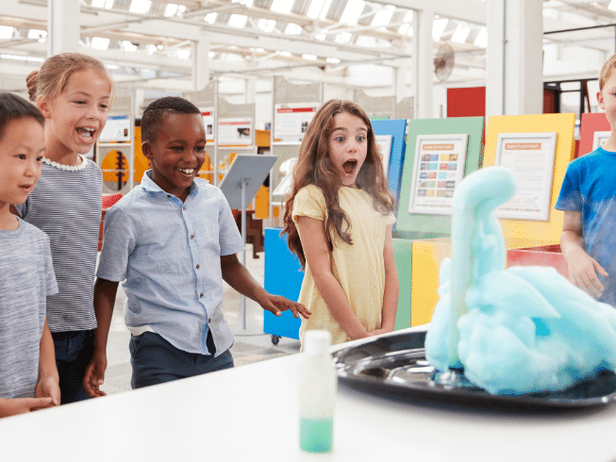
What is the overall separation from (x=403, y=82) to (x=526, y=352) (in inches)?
689

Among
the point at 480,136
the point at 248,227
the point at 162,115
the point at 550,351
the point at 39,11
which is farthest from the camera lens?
the point at 39,11

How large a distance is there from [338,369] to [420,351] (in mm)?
224

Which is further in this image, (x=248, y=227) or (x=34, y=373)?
(x=248, y=227)

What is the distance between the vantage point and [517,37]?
4.85 metres

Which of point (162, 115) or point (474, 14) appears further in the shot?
point (474, 14)

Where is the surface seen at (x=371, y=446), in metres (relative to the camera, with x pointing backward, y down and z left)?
(-0.88, 0.28, -0.08)

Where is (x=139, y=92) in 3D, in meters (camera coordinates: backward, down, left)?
(-20.69, -4.20, 5.13)

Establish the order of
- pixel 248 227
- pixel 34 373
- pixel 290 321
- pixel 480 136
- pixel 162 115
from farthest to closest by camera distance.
pixel 248 227 > pixel 290 321 > pixel 480 136 > pixel 162 115 > pixel 34 373

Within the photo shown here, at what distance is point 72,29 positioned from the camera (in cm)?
653

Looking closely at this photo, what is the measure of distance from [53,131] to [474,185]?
0.99m

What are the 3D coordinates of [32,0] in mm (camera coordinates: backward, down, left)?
(-10215, -3478, 4152)

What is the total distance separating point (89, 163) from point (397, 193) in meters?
2.43

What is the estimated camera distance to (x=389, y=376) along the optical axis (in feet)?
3.74

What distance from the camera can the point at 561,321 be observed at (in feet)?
3.48

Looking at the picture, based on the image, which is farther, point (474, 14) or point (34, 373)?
point (474, 14)

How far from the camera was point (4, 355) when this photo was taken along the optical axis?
131 cm

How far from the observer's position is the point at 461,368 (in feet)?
3.73

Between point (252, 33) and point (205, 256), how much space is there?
11489mm

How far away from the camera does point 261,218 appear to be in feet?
31.1

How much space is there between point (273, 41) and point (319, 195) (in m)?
12.7

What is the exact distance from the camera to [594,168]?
2068mm

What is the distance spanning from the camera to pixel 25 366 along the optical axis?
136 cm
